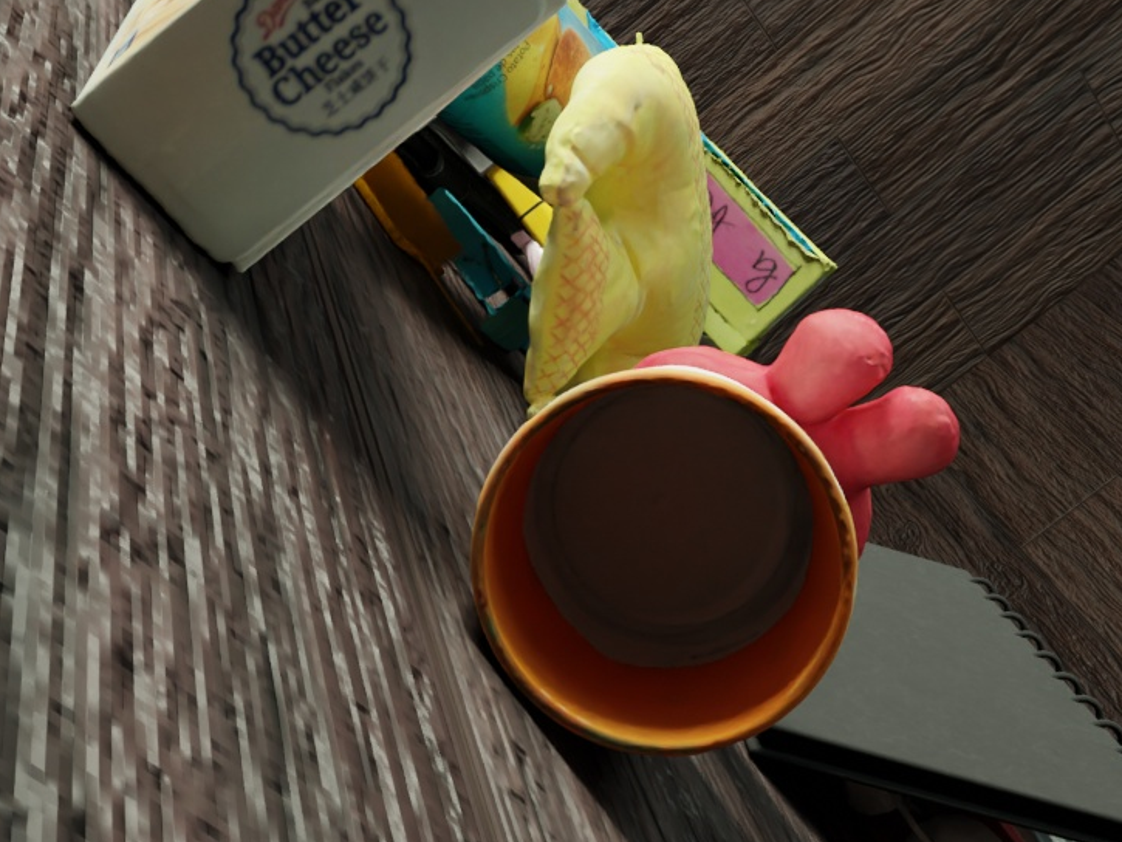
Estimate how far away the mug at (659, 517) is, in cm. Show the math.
Endpoints: (470, 561), (858, 561)
Actual size: about 9.6 cm
Apparent size = 858 - 470 = 388 px
Focal length: about 1420 px
Distance from the camera = focal length * actual size / apparent size = 1420 * 9.6 / 388 = 35.1 cm
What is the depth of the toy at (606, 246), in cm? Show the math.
Endpoints: (635, 36), (611, 374)
Actual size: about 13.4 cm
Apparent size = sqrt((635 - 611)^2 + (374 - 36)^2) = 339 px
Distance from the camera = focal length * actual size / apparent size = 1420 * 13.4 / 339 = 56.1 cm
